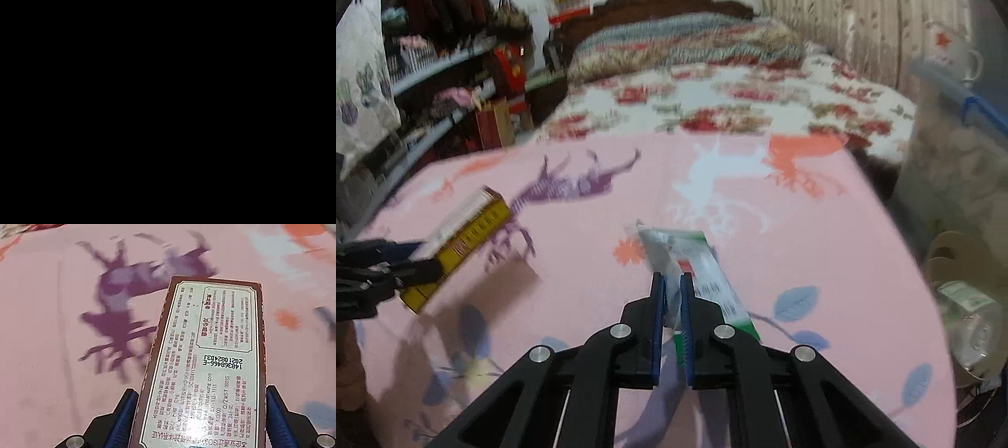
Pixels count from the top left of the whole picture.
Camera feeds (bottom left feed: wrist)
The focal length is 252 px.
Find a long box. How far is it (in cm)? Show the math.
Pixel: (208, 369)
Edge pixels: (146, 373), (265, 387)
Size in pixels = √((265 − 146)² + (387 − 373)²) = 120 px
Physical size ≈ 5.6 cm
Distance from the camera = focal length × physical size / size in pixels = 252 × 5.6 / 120 = 11.8 cm
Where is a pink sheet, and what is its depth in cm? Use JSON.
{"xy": [4, 386], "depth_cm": 15.8}
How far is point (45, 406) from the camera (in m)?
0.16
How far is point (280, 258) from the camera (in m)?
0.35
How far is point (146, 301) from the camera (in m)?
0.25
